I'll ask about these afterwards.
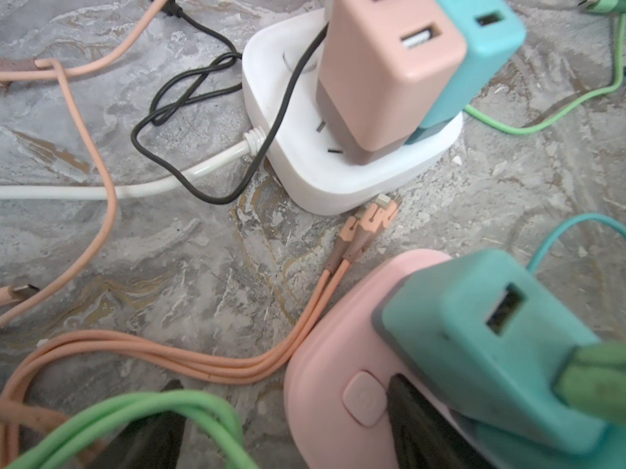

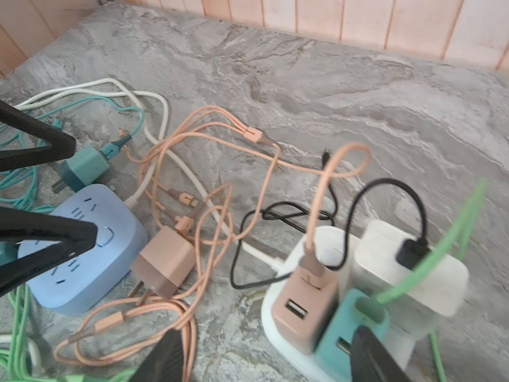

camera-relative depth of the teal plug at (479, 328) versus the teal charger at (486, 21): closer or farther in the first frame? closer
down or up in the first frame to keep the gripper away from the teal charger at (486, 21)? down
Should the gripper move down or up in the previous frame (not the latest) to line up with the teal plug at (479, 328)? up
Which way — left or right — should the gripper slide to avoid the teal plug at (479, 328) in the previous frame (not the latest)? left
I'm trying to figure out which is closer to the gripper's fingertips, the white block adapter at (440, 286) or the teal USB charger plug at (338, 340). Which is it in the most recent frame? the teal USB charger plug
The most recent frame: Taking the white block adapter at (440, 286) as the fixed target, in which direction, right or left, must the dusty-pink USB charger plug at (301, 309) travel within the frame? right
